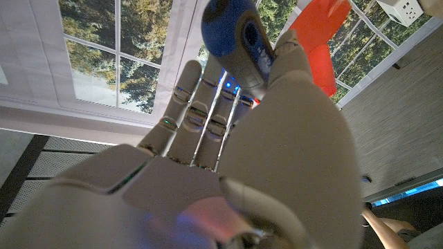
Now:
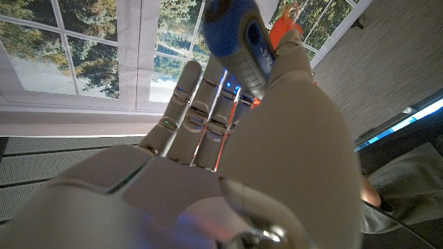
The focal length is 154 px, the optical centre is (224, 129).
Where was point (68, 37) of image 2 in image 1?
[121, 58]
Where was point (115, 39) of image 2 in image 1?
[159, 63]
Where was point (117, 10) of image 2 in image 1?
[166, 39]
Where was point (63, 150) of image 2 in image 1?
[91, 152]
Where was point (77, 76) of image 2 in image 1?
[121, 91]
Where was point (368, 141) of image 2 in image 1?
[405, 192]
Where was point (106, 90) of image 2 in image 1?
[142, 106]
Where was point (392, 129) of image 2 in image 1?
[436, 183]
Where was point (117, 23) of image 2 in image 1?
[164, 49]
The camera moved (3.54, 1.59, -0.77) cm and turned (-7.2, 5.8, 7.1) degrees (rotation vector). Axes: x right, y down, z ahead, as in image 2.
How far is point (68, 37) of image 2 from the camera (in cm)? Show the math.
Same point in image 1: (121, 58)
Lens distortion: small, but non-square pixels can throw off triangulation
Estimated depth ≈ 40.6 cm
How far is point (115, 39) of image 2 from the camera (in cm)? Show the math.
Same point in image 1: (159, 63)
Lens distortion: small, but non-square pixels can throw off triangulation
Estimated depth ≈ 44.6 cm
